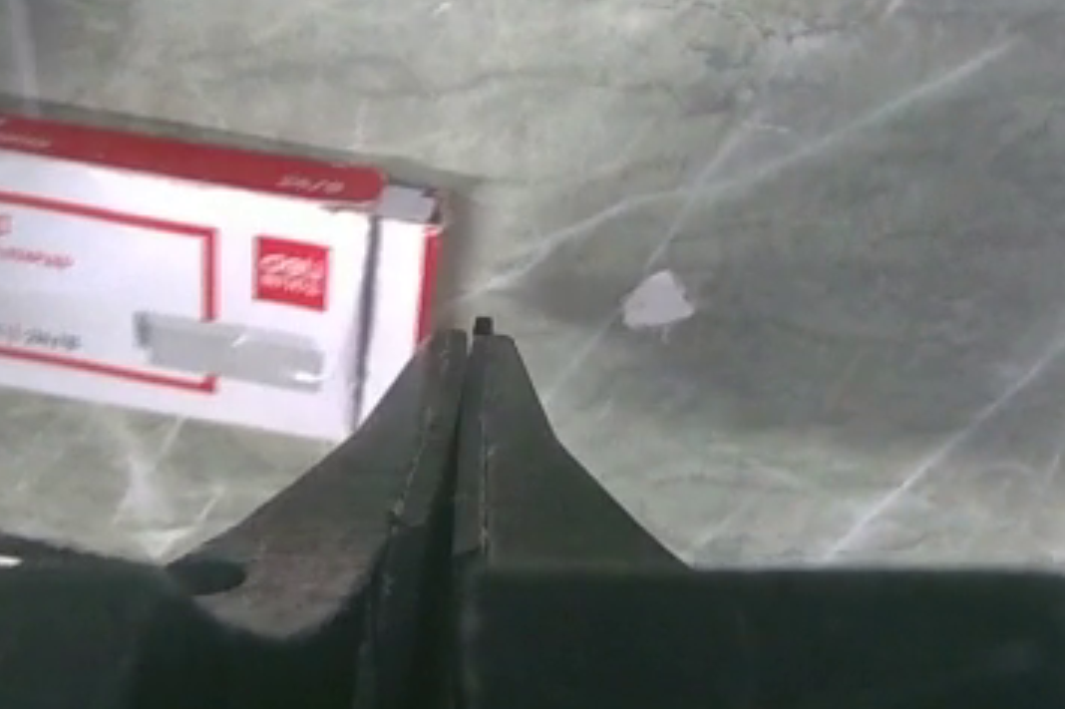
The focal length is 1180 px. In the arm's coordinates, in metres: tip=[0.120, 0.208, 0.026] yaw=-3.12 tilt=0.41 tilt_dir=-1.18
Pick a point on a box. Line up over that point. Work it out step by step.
Box: at (148, 264)
Going straight down, the gripper lands at: (495, 283)
Offset right in the picture ≈ -0.045 m
Offset up in the picture ≈ 0.005 m
Picture right, in the arm's axes = (cos(yaw), sin(yaw)) = (cos(-3.12), sin(-3.12)) = (-1.000, -0.022)
Picture up, in the arm's axes = (-sin(yaw), cos(yaw)) = (0.022, -1.000)
Move = offset right · picture right + offset up · picture up = -0.045 · (-1.000, -0.022) + 0.005 · (0.022, -1.000) = (0.045, -0.004) m
Target = tip + move = (0.120, 0.208) + (0.045, -0.004) = (0.165, 0.204) m
Length of the move = √(0.045² + (-0.004)²) = 0.045 m
Lined up already (within 0.02 m)? 0.045 ≥ 0.02, so no
